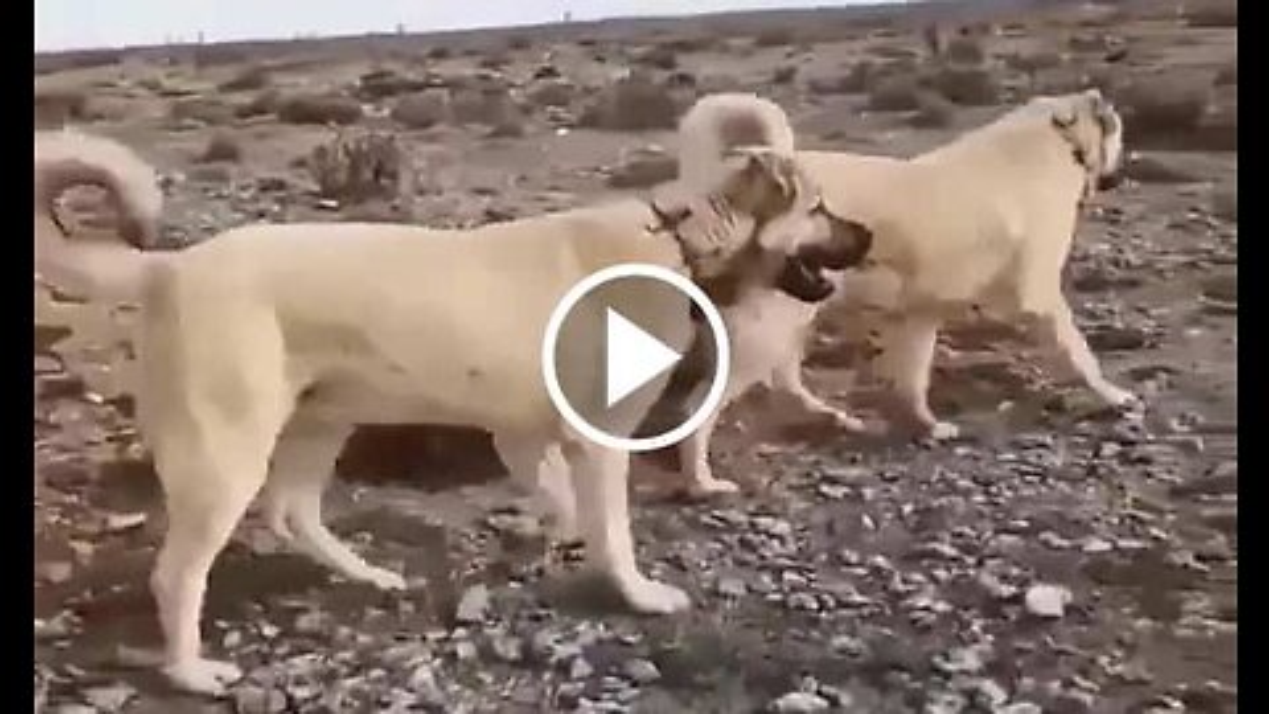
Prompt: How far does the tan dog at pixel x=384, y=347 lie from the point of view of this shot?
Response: Around 4.31 m

